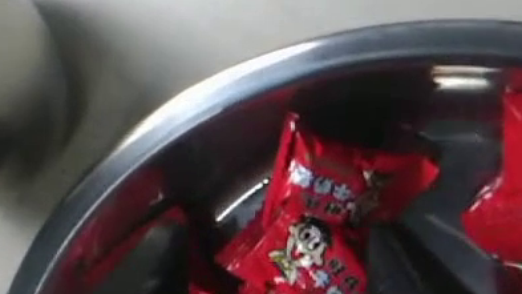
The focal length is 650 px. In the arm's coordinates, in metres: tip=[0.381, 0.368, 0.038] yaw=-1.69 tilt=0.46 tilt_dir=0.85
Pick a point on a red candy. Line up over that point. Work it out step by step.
Red candy: at (306, 284)
Going straight down, the gripper lands at: (332, 218)
Offset right in the image ≈ -0.006 m
Offset up in the image ≈ -0.016 m
Image right, in the arm's axes = (cos(yaw), sin(yaw)) = (cos(-1.69), sin(-1.69)) = (-0.119, -0.993)
Image up, in the arm's axes = (-sin(yaw), cos(yaw)) = (0.993, -0.119)
Move = offset right · image right + offset up · image up = -0.006 · (-0.119, -0.993) + (-0.016) · (0.993, -0.119) = (-0.015, 0.008) m
New position = tip + move = (0.381, 0.368) + (-0.015, 0.008) = (0.366, 0.376) m
Length of the move = √((-0.015)² + 0.008²) = 0.017 m
Lined up already (within 0.02 m)? 0.017 < 0.02, so yes
